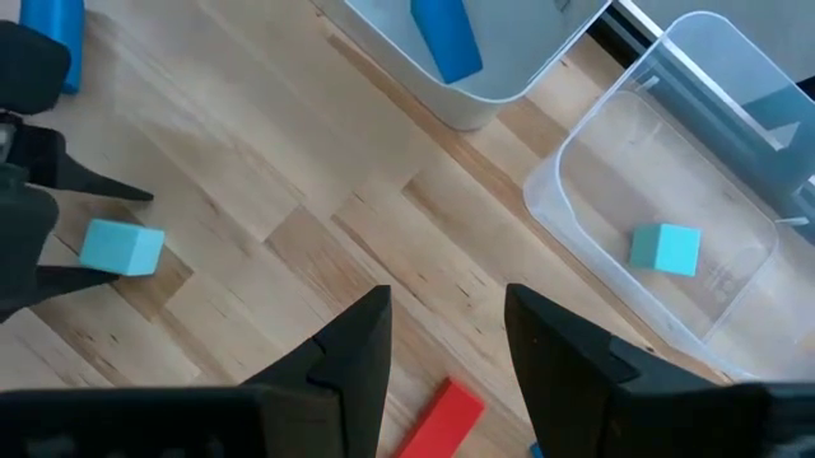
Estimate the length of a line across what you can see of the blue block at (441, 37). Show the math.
True span ≈ 3.3 cm
Edge pixels: (426, 43), (470, 26)
Apparent span = sqrt((470 - 426)^2 + (43 - 26)^2) = 47 px
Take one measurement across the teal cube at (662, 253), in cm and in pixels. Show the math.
True span ≈ 3.1 cm
Edge pixels: (660, 271), (668, 224)
Apparent span = sqrt((668 - 660)^2 + (271 - 224)^2) = 48 px
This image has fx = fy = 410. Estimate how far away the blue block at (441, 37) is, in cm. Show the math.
Distance from the camera = focal length * true span / apparent span = 410 * 3.3 / 47 = 28.8 cm
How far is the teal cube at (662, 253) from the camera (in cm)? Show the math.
Distance from the camera = focal length * true span / apparent span = 410 * 3.1 / 48 = 26.5 cm
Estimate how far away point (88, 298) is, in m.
0.268
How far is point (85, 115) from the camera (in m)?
0.276
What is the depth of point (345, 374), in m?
0.062
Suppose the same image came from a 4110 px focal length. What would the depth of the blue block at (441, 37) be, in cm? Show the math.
Distance from the camera = focal length * true span / apparent span = 4110 * 3.3 / 47 = 288.6 cm
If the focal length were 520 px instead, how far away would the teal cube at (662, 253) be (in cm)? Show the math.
Distance from the camera = focal length * true span / apparent span = 520 * 3.1 / 48 = 33.6 cm
